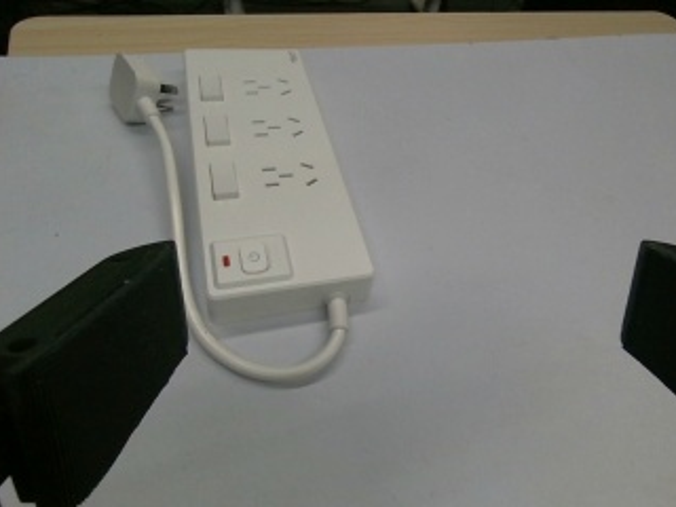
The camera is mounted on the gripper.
Query: If the robot collected items in top-down order as shown in the photo, which of the power strip or the plug would be collected later? Return JSON.
Result: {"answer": "the power strip"}
Query: To crop away whatever lies beyond the plug, on the side opposite the power strip, which edge of the image would you trim, left or right? Return JSON.
Result: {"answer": "left"}
Query: A horizontal scan of the image sees the plug before the power strip. At which edge, right or left, does the scan finish? Return JSON.
Result: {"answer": "right"}
